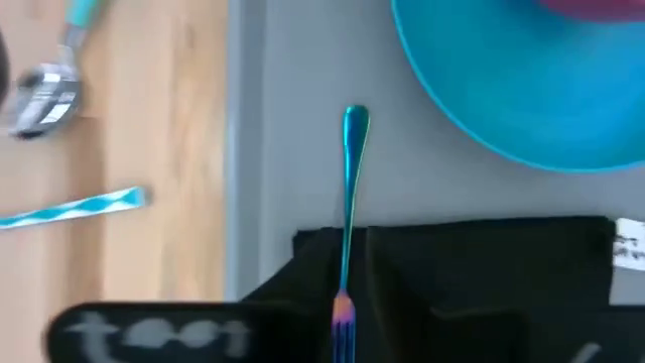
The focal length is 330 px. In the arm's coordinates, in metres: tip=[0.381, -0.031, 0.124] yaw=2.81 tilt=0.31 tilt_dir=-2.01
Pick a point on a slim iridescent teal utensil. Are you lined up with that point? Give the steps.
Slim iridescent teal utensil: at (357, 115)
Going straight down, the gripper lands at: (333, 202)
Error right in the image ~ 0.017 m
Error up in the image ~ 0.064 m
Image right, in the arm's axes = (cos(yaw), sin(yaw)) = (cos(2.81), sin(2.81)) = (-0.946, 0.326)
Image up, in the arm's axes = (-sin(yaw), cos(yaw)) = (-0.326, -0.946)
Move = error right * image right + error up * image up = 0.017 * (-0.946, 0.326) + 0.064 * (-0.326, -0.946) = (-0.037, -0.055) m
Goal = tip + move = (0.381, -0.031) + (-0.037, -0.055) = (0.344, -0.086) m
Length of the move = sqrt((-0.037)**2 + (-0.055)**2) = 0.066 m
Lined up (within 0.02 m)? 0.066 >= 0.02, so no
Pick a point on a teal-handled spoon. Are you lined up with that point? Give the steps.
Teal-handled spoon: at (47, 95)
Going straight down, the gripper lands at: (333, 202)
Error right in the image ~ -0.197 m
Error up in the image ~ 0.077 m
Image right, in the arm's axes = (cos(yaw), sin(yaw)) = (cos(2.81), sin(2.81)) = (-0.946, 0.326)
Image up, in the arm's axes = (-sin(yaw), cos(yaw)) = (-0.326, -0.946)
Move = error right * image right + error up * image up = -0.197 * (-0.946, 0.326) + 0.077 * (-0.326, -0.946) = (0.161, -0.137) m
Goal = tip + move = (0.381, -0.031) + (0.161, -0.137) = (0.542, -0.168) m
Length of the move = sqrt(0.161**2 + (-0.137)**2) = 0.211 m
Lined up (within 0.02 m)? 0.211 >= 0.02, so no
